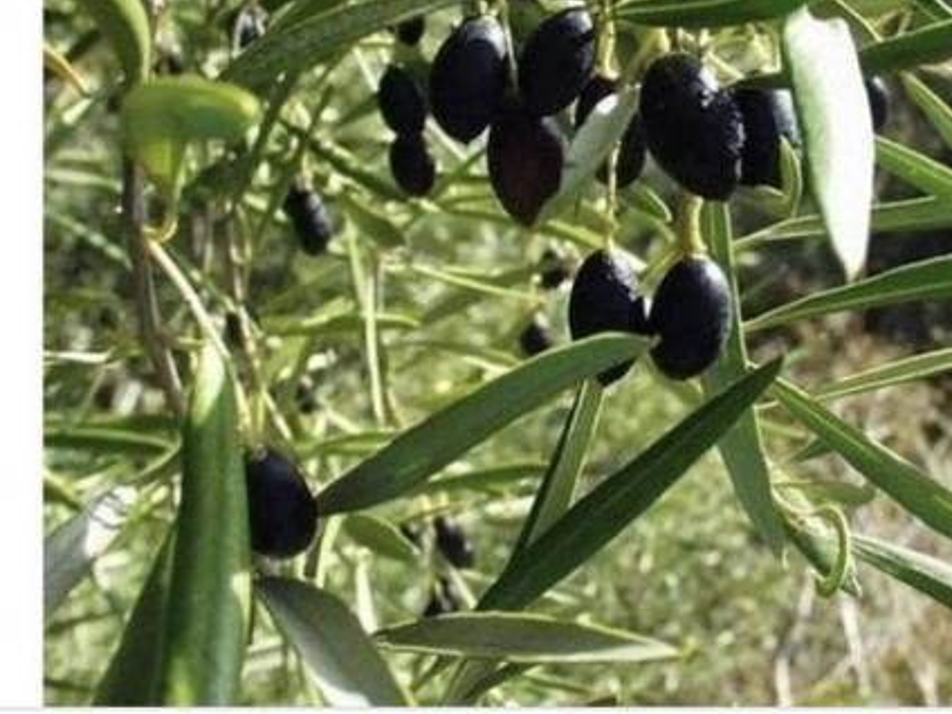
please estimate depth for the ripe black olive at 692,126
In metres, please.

About 0.443 metres

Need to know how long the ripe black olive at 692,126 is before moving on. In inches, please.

About 0.8 inches

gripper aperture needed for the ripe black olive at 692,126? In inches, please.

About 0.5 inches

